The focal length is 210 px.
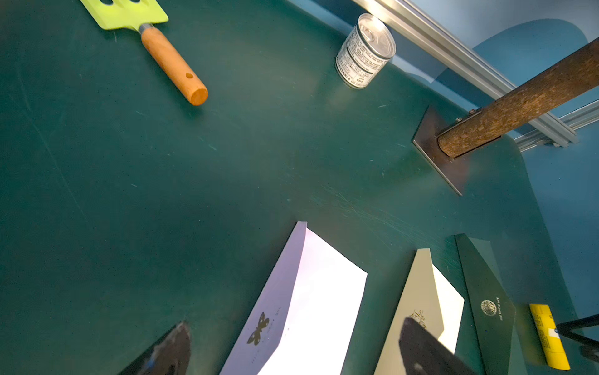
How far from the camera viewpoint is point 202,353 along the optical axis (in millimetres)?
170

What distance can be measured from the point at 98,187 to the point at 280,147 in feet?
0.570

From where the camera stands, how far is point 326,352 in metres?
0.212

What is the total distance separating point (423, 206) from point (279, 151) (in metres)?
0.253

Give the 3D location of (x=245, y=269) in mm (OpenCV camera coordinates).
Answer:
(-49, 63, 202)

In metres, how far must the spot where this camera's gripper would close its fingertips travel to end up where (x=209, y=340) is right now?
0.123

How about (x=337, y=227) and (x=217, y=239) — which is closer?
(x=217, y=239)

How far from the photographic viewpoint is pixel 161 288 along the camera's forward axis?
17.1cm

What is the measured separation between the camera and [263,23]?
30.4 centimetres

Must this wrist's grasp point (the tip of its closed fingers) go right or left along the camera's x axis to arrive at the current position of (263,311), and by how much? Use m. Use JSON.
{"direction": "left", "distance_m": 0.029}

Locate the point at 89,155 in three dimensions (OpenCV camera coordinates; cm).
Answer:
(-17.4, -3.5, 17.6)

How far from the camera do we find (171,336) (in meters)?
0.080

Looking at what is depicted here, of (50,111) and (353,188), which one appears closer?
(50,111)

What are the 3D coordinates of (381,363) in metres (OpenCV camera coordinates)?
(0.094, 0.169, 0.231)

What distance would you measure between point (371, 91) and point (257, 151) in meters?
0.255

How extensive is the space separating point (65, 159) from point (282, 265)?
7.85 inches

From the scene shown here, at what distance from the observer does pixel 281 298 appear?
18.0cm

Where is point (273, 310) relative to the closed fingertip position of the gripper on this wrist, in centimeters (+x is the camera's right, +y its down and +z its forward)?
(-1.9, 3.7, 8.2)

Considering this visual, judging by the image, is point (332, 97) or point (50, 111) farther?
point (332, 97)

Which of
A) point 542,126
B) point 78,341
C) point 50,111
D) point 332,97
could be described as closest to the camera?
point 78,341

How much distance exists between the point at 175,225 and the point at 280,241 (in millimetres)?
101

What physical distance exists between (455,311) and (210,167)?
38.0 centimetres

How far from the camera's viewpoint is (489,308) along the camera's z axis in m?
0.304

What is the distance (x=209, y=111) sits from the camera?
0.759ft

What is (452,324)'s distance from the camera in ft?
0.971

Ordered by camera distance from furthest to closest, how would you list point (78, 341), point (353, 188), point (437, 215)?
1. point (437, 215)
2. point (353, 188)
3. point (78, 341)

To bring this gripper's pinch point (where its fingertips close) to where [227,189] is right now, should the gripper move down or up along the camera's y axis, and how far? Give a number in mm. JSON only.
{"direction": "up", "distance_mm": 60}
